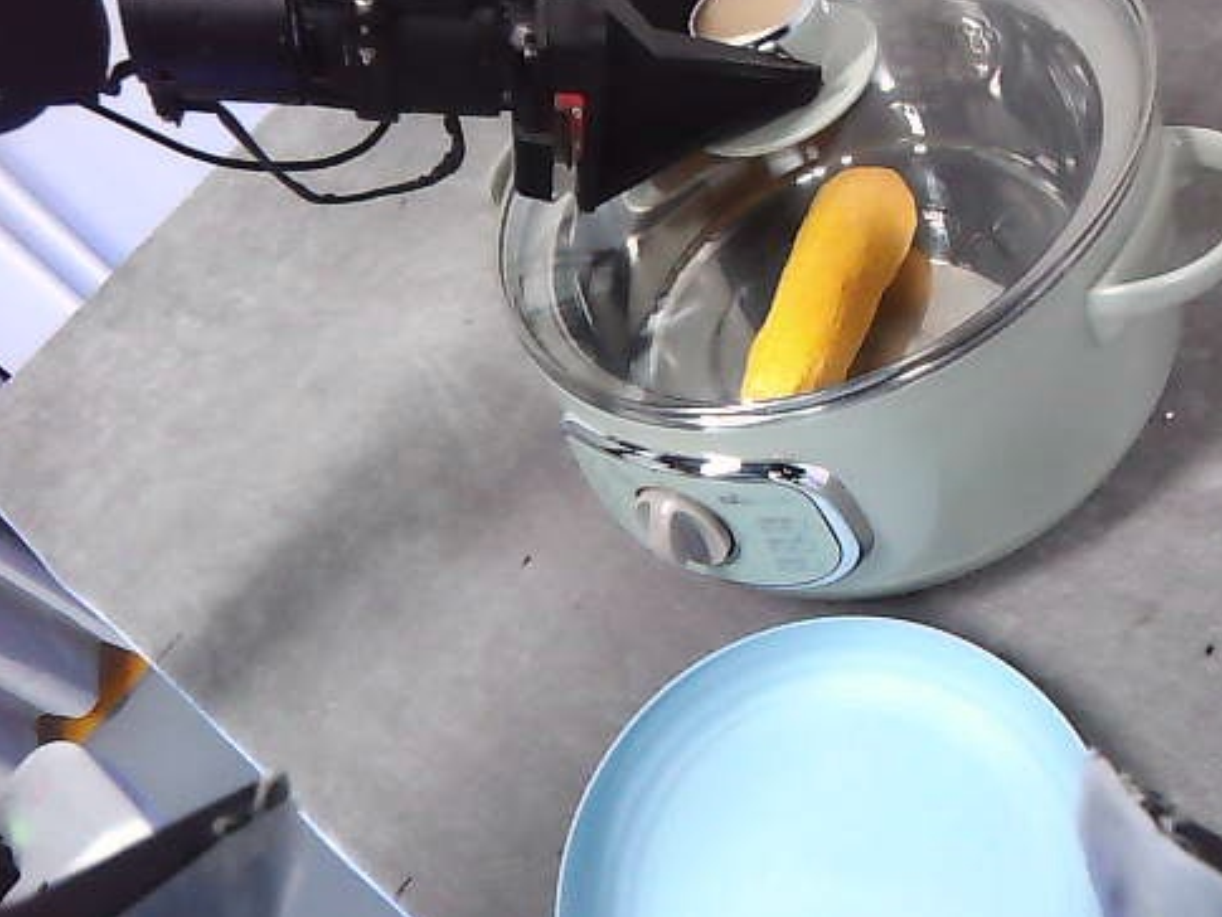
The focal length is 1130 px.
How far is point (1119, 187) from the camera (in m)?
0.343
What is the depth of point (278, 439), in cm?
66.2
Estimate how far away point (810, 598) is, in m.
0.475
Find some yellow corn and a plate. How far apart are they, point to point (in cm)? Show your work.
Yellow corn: pixel (832, 278), depth ≈ 44.0 cm
Plate: pixel (832, 890), depth ≈ 40.7 cm
Difference in the image plane ≈ 22.8 cm
Depth difference = 44.0 - 40.7 = 3.3 cm
Distance = √(difference in the image plane² + depth difference²) = √(22.8² + 3.3²) = 23.0 cm
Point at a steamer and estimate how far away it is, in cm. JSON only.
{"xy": [1009, 462], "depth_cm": 38.0}
